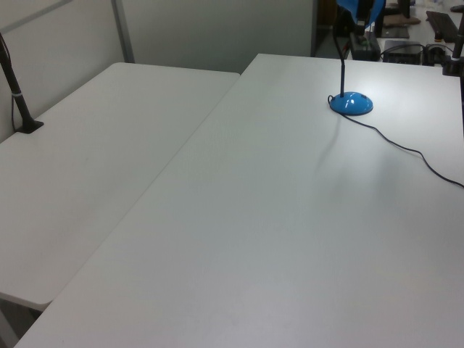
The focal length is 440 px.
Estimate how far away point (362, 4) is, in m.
1.01
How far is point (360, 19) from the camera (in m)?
1.04
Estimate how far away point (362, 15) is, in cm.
102.3
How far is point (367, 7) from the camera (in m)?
1.01
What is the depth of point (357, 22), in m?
1.05
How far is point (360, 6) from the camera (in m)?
1.01
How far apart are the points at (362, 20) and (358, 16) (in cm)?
2.2
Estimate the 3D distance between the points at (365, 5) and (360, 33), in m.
0.07
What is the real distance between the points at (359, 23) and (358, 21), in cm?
0.5
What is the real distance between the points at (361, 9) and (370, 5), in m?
0.02
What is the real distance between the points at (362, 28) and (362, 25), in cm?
0.7
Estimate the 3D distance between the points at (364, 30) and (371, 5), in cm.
5.6
